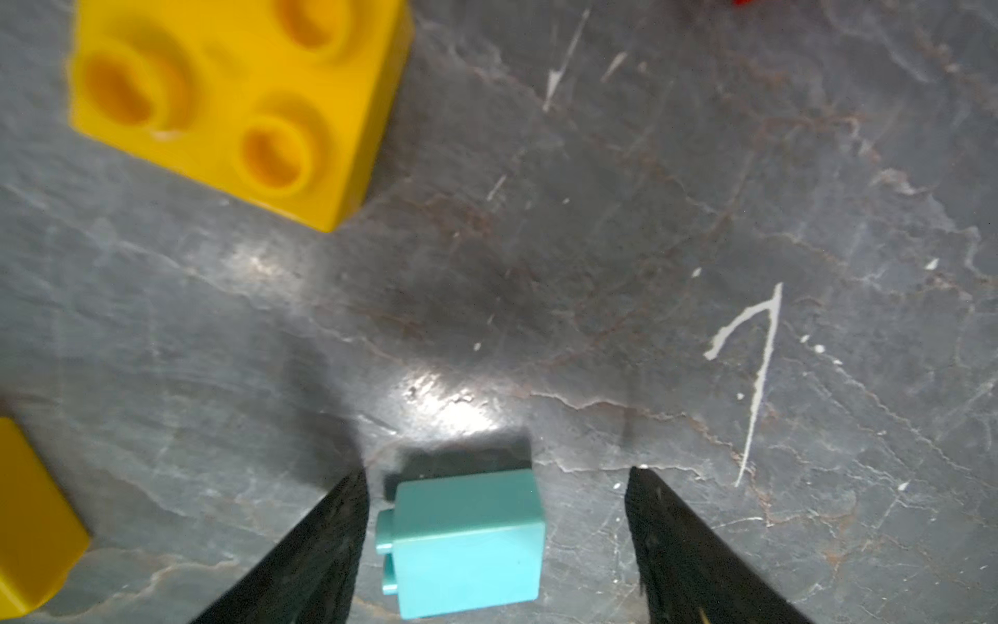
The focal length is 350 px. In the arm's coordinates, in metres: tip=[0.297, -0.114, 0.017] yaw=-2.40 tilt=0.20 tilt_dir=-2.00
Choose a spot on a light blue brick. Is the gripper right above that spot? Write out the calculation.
Light blue brick: pixel (464, 539)
Spot straight below the gripper: (498, 496)
Error right in the image ≈ -0.010 m
Error up in the image ≈ 0.000 m
Image right, in the arm's axes = (cos(yaw), sin(yaw)) = (cos(-2.40), sin(-2.40)) = (-0.737, -0.675)
Image up, in the arm's axes = (-sin(yaw), cos(yaw)) = (0.675, -0.737)
Move = error right × image right + error up × image up = -0.010 × (-0.737, -0.675) + 0.000 × (0.675, -0.737) = (0.007, 0.007) m
Goal = tip + move = (0.297, -0.114) + (0.007, 0.007) = (0.304, -0.107) m
Distance to move = √(0.007² + 0.007²) = 0.010 m
Lined up (within 0.02 m)? 0.010 < 0.02, so yes
